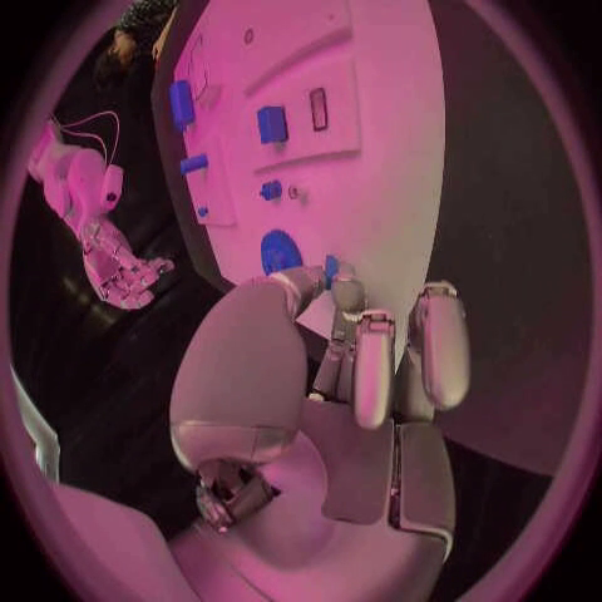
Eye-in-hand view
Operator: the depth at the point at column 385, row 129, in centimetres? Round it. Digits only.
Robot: 7
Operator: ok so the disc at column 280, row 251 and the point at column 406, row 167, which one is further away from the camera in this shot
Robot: disc at column 280, row 251
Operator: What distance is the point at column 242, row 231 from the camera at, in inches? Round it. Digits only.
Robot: 9
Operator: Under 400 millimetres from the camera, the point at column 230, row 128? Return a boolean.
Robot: True
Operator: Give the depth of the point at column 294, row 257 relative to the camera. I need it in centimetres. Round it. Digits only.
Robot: 17
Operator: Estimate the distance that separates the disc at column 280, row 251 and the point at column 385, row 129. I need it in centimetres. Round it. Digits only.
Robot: 13
